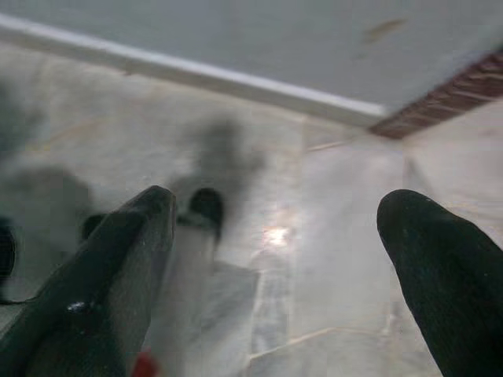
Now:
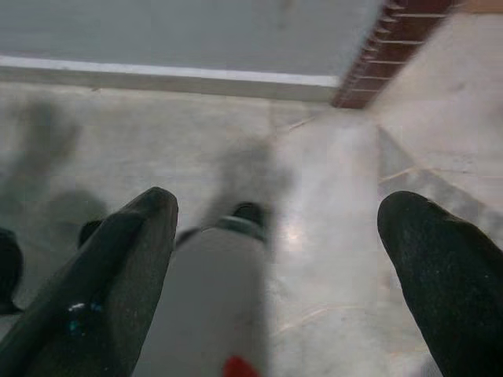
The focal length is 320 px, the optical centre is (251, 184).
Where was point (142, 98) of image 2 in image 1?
[177, 91]
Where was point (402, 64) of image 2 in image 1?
[462, 112]
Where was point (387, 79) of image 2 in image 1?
[438, 122]
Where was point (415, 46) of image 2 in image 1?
[484, 101]
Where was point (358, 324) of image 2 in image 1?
[360, 347]
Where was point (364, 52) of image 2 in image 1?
[430, 95]
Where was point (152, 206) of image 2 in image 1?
on the gripper
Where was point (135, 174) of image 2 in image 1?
[159, 169]
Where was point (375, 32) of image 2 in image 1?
[452, 82]
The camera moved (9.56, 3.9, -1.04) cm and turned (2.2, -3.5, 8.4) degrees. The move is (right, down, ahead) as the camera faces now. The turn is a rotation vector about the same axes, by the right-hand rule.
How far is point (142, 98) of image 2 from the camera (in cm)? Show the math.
Same point in image 1: (177, 91)
Lens distortion: small
Corrected for the turn = (177, 91) rotated by (-2.2, 3.5, -8.4) degrees = (186, 115)
Parallax in x = 186 - 142 = 44 px
Pixels from centre = 186 - 251 = -65 px
Depth = (focal length * move right - pixels from centre * move ahead) / parallax = (320 * 9.56 - (-65) * (-1.04)) / 44 = (3059.2 - 67.6) / 44 = 2991.6 / 44 = 68.0 cm
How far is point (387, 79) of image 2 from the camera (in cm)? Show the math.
Same point in image 1: (438, 122)
Lens distortion: small
Corrected for the turn = (438, 122) rotated by (-2.2, 3.5, -8.4) degrees = (453, 104)
Parallax in x = 453 - 387 = 66 px
Pixels from centre = 453 - 251 = 202 px
Depth = (focal length * move right - pixels from centre * move ahead) / parallax = (320 * 9.56 - 202 * (-1.04)) / 66 = (3059.2 - (-210.08)) / 66 = 3269.28 / 66 = 49.5 cm
